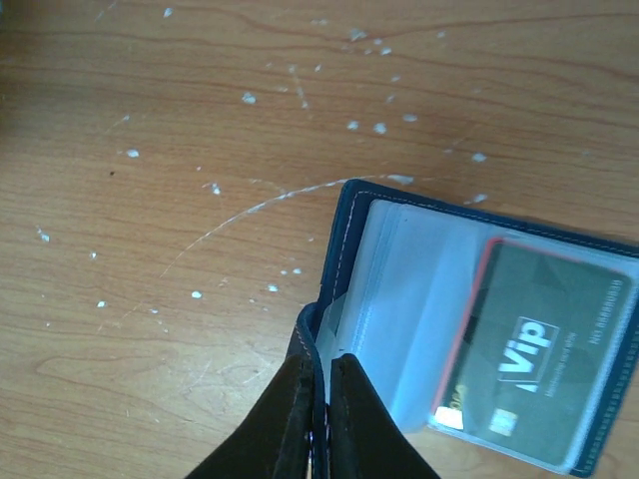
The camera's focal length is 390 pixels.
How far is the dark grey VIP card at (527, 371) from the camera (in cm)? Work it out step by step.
True span ≈ 9.0 cm
Edges: (505, 447), (562, 258)
Span in the image = √((562 - 505)² + (447 - 258)²) = 197 px
Depth = focal length × true span / span in the image = 390 × 9.0 / 197 = 17.8 cm
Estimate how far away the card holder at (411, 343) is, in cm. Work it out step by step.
True span ≈ 13.9 cm
Edges: (322, 284), (632, 369)
Span in the image = √((632 - 322)² + (369 - 284)²) = 321 px
Depth = focal length × true span / span in the image = 390 × 13.9 / 321 = 16.9 cm
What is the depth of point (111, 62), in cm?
19.8
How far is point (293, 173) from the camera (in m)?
0.186
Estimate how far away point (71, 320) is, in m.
0.218
